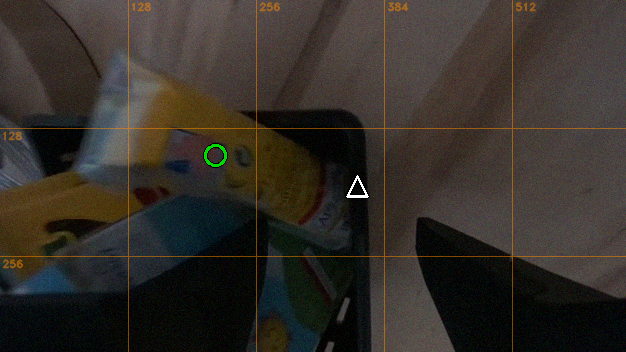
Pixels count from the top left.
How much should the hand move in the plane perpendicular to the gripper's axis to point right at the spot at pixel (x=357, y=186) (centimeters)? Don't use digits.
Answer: right zero centimetres and up two centimetres
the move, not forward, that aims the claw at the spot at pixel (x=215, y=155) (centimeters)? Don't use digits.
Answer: left three centimetres and up four centimetres
